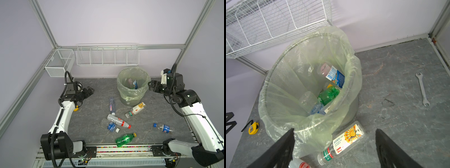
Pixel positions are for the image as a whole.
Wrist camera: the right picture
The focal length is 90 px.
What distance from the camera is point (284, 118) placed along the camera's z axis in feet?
0.752

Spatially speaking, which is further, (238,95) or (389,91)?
(238,95)

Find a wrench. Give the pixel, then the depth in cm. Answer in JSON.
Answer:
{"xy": [422, 89], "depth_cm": 39.6}

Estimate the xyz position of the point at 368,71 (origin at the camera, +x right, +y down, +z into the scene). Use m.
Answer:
(0.162, -0.062, 0.499)

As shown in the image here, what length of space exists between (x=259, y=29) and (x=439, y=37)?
2.990 feet

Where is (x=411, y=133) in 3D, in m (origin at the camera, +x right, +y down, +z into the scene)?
(0.263, 0.166, 0.353)

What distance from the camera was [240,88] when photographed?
639 millimetres

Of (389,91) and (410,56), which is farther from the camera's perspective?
(410,56)

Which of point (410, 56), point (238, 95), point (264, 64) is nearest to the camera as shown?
point (410, 56)

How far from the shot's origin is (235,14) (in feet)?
1.271

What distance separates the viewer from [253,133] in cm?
54.8

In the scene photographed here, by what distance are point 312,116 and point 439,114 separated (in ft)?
1.464

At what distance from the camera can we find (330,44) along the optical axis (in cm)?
26.7

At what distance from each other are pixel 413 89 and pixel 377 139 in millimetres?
421

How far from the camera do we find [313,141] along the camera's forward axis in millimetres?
182

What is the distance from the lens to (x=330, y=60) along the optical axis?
340 mm

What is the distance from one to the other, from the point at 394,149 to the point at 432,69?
1.681 ft

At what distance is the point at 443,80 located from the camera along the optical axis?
390 millimetres
